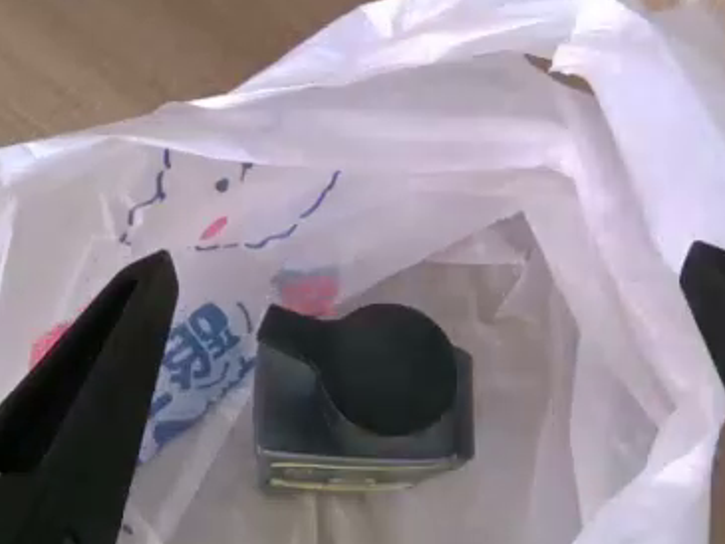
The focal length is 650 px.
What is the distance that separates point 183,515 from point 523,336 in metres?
0.15

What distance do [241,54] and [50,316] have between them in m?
0.19

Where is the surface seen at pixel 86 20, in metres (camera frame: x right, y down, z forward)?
(-0.141, -0.128, 0.339)

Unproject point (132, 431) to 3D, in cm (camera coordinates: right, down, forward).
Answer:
(-3.4, 2.4, 9.6)

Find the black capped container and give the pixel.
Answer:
(360, 394)

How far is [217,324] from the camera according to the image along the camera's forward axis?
0.24 m

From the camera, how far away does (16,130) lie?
1.018ft

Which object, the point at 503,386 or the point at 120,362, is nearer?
the point at 120,362

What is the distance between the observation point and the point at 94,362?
3.53 inches

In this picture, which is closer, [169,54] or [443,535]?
[443,535]

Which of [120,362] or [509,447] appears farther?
[509,447]

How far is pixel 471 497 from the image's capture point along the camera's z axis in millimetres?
250

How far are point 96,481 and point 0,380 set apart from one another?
15.2 cm

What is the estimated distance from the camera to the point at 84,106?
12.67 inches

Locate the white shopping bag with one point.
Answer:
(638, 205)

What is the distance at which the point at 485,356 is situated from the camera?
273 millimetres

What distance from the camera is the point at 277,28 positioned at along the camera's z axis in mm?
358

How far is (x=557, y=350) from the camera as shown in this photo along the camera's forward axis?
273 millimetres

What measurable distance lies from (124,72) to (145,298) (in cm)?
26.5
